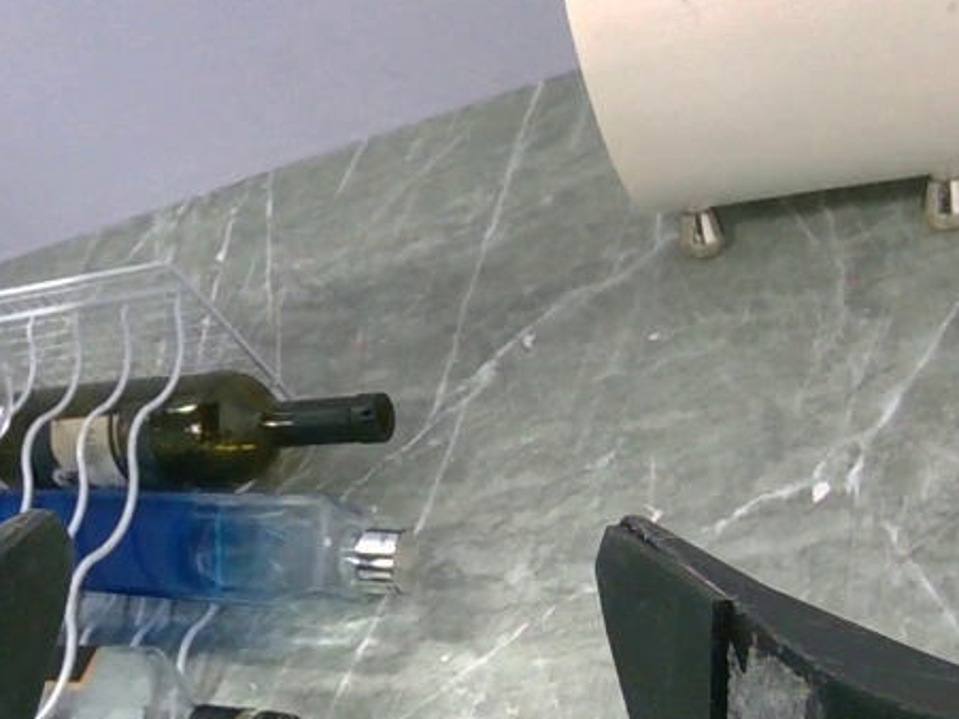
Looking down the gripper's axis, the fingertips are behind the dark wine bottle at [222, 428] by 10.9 in.
Straight-line range from the fingertips to the translucent blue bottle at [241, 549]: 13.7 in.
Centering the tool tip on the dark wine bottle at [222, 428] calls for a sideways translation of 3.3 in left.
